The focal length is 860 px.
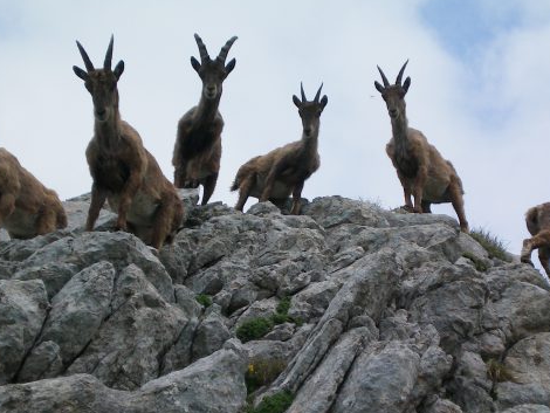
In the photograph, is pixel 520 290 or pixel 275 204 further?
pixel 275 204

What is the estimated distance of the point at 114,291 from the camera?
33.5ft

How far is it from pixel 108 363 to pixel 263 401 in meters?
1.82

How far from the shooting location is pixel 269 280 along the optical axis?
41.1 feet

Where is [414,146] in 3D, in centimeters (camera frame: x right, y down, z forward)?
(310, -132, 1898)

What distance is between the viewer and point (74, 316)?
961 centimetres

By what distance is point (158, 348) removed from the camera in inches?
389

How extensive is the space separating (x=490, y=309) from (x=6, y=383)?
6.54 metres

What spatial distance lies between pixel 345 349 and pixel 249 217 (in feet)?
19.3

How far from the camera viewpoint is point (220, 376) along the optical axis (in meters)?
8.57

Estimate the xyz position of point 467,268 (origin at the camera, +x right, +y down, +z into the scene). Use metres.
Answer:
(2.69, 0.86, 11.88)

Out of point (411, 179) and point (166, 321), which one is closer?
point (166, 321)

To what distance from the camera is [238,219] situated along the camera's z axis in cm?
1483

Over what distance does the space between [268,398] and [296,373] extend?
1.84ft

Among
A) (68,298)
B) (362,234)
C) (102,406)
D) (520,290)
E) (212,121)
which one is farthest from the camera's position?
(212,121)

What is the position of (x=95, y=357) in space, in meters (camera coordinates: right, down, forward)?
(-1.99, 1.67, 9.46)

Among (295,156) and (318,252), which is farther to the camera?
(295,156)

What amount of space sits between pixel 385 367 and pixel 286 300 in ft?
10.9

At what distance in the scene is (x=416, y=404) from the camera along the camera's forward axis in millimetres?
9170

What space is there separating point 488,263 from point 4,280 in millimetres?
7908

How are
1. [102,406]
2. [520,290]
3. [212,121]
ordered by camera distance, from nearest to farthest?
[102,406] < [520,290] < [212,121]

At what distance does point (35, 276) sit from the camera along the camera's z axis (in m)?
10.5

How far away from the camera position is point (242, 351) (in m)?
9.17
